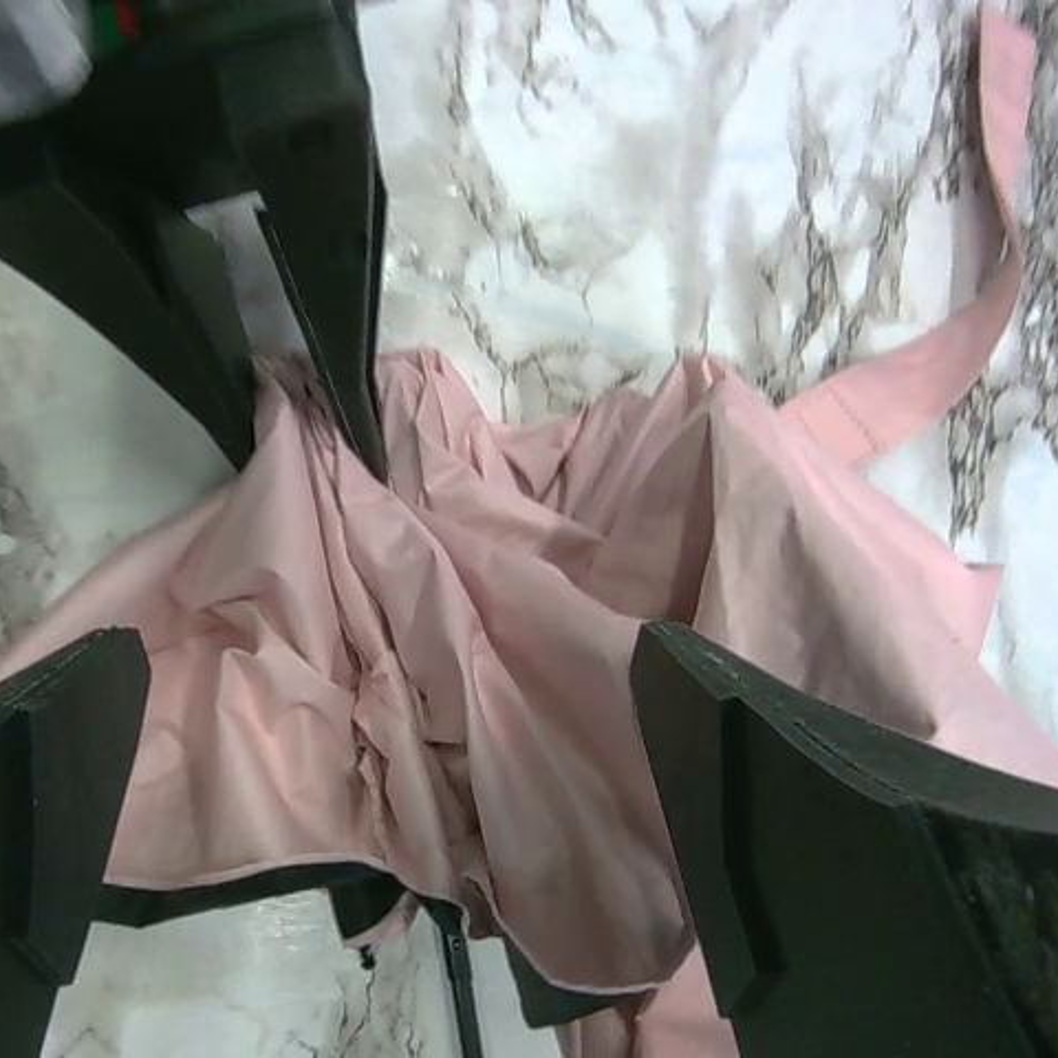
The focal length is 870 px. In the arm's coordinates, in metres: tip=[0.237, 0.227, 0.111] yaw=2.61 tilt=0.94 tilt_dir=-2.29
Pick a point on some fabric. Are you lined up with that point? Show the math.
Fabric: at (389, 666)
Where the gripper would land if it went straight down: (343, 631)
Offset right in the image ~ 0.010 m
Offset up in the image ~ -0.008 m
Image right, in the arm's axes = (cos(yaw), sin(yaw)) = (cos(2.61), sin(2.61)) = (-0.862, 0.507)
Image up, in the arm's axes = (-sin(yaw), cos(yaw)) = (-0.507, -0.862)
Move = offset right * image right + offset up * image up = 0.010 * (-0.862, 0.507) + (-0.008) * (-0.507, -0.862) = (-0.005, 0.012) m
Target = tip + move = (0.237, 0.227) + (-0.005, 0.012) = (0.232, 0.239) m
Distance to move = sqrt((-0.005)**2 + 0.012**2) = 0.013 m
Lined up (within 0.02 m)? 0.013 < 0.02, so yes
